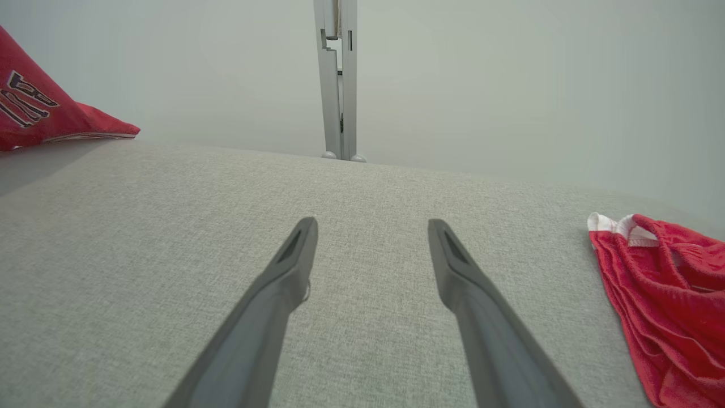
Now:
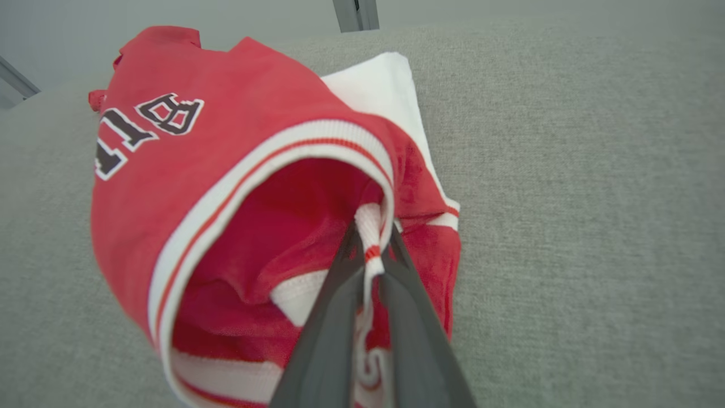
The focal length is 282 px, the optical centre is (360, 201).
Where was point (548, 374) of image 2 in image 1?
[411, 389]
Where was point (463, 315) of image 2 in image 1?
[368, 351]
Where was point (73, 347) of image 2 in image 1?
[75, 351]
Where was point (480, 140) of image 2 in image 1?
[399, 249]
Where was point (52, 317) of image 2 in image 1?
[57, 327]
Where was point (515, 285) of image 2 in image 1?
[402, 337]
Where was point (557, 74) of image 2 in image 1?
[453, 216]
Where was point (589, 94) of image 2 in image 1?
[468, 231]
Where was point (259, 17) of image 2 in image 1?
[263, 126]
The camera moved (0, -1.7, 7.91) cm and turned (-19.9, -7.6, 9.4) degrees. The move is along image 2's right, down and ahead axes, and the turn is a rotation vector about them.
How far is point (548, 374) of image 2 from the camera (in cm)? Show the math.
Same point in image 1: (411, 389)
Lens distortion: small
Corrected for the turn = (411, 389) rotated by (19.9, 7.6, -9.4) degrees = (460, 263)
Shift in y = 263 - 374 = -111 px
Pixels from centre = 263 - 201 = 62 px
Depth = (focal length * move down - pixels from centre * move ahead) / shift = (282 * (-1.7) - 62 * 7.91) / (-111) = (-479.4 - 490.42) / (-111) = -969.82 / (-111) = 8.7 cm
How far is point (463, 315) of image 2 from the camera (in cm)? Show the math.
Same point in image 1: (368, 351)
Lens distortion: small
Corrected for the turn = (368, 351) rotated by (19.9, 7.6, -9.4) degrees = (418, 237)
Shift in y = 237 - 315 = -78 px
Pixels from centre = 237 - 201 = 36 px
Depth = (focal length * move down - pixels from centre * move ahead) / shift = (282 * (-1.7) - 36 * 7.91) / (-78) = (-479.4 - 284.76) / (-78) = -764.16 / (-78) = 9.8 cm
